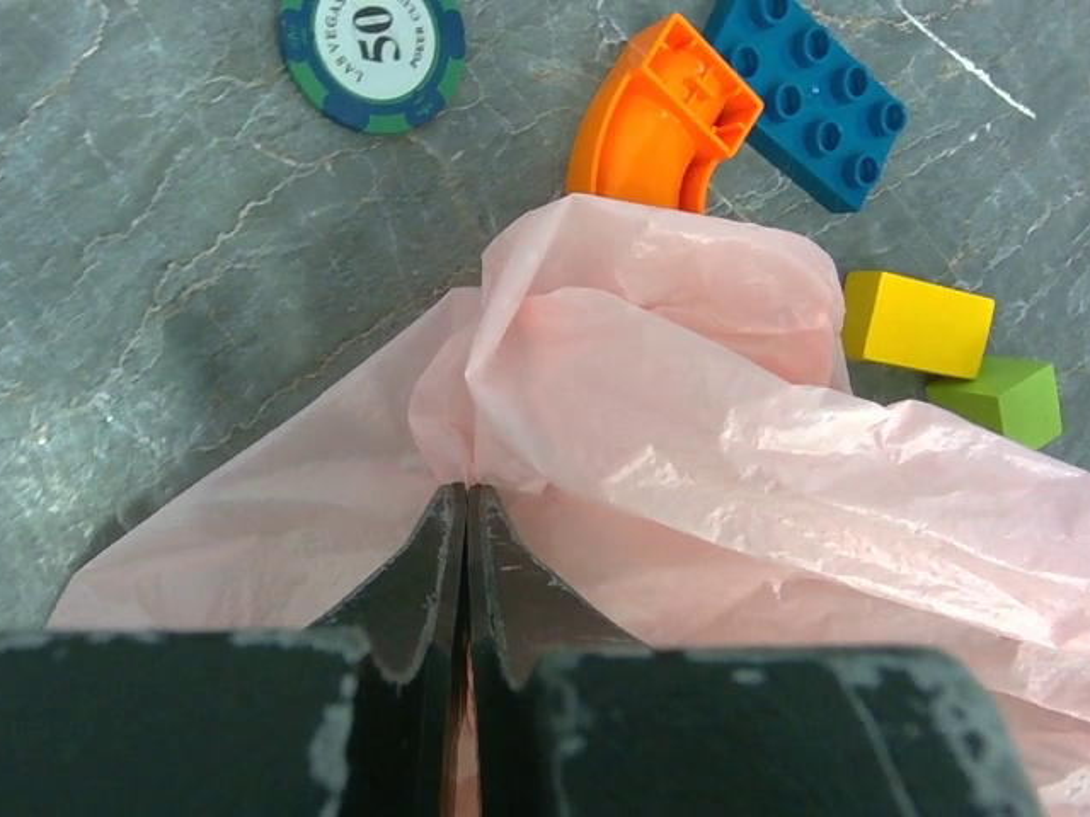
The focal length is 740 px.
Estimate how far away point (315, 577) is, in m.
0.15
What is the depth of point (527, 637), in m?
0.08
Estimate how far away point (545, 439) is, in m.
0.12
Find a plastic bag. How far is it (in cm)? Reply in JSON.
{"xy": [758, 511], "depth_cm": 11.7}
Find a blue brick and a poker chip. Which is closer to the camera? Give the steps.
Blue brick: at (833, 119), depth ≈ 18.7 cm
Poker chip: at (372, 51), depth ≈ 15.5 cm
Compare the depths: 15.5 < 18.7
Closer: poker chip
